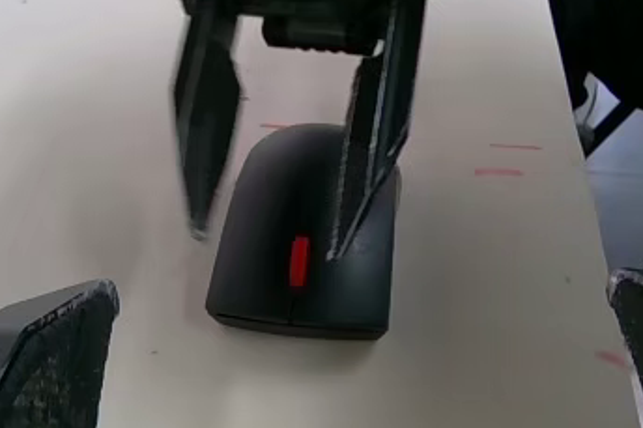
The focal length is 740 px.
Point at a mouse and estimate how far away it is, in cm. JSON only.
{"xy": [277, 283], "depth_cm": 24.3}
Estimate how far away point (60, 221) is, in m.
0.278
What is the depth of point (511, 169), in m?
0.307
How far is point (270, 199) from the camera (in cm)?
27.0
